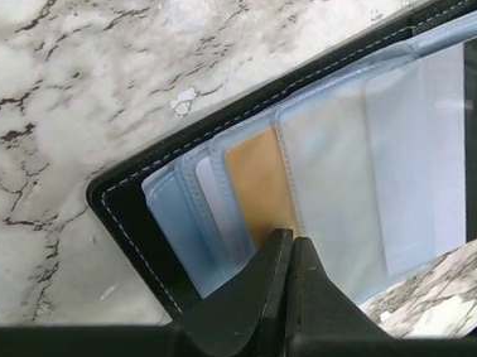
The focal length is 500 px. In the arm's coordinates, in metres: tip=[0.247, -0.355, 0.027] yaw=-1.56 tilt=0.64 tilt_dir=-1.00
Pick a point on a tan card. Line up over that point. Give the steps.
Tan card: pixel (258, 182)
Going straight down, the gripper lands at: (266, 225)
Gap right in the image: about -0.006 m
Gap up in the image: about 0.022 m
Image right, in the arm's axes = (cos(yaw), sin(yaw)) = (cos(-1.56), sin(-1.56)) = (0.011, -1.000)
Image up, in the arm's axes = (-sin(yaw), cos(yaw)) = (1.000, 0.011)
Move = gap right * image right + gap up * image up = -0.006 * (0.011, -1.000) + 0.022 * (1.000, 0.011) = (0.022, 0.006) m
Goal = tip + move = (0.247, -0.355) + (0.022, 0.006) = (0.269, -0.349) m
Length of the move = sqrt(0.022^2 + 0.006^2) = 0.023 m
Lined up to begin with (within 0.02 m)? 0.023 >= 0.02, so no
